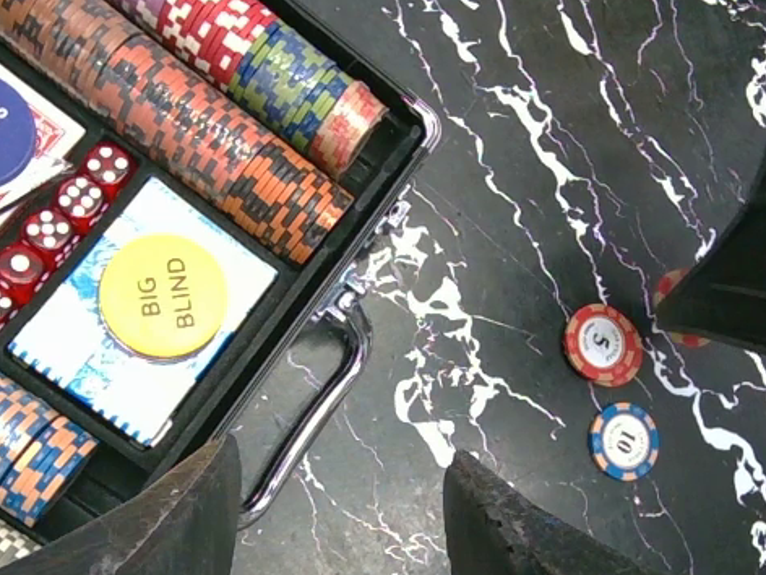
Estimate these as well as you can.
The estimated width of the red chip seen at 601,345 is 0.046 metres.
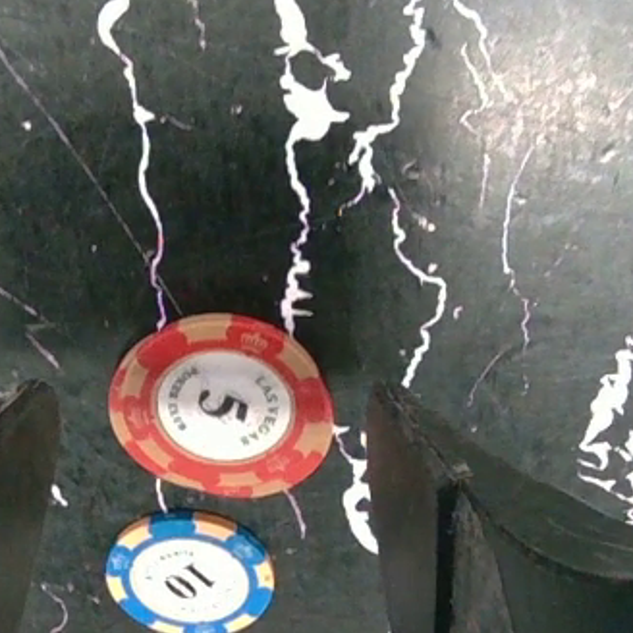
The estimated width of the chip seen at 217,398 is 0.045 metres.
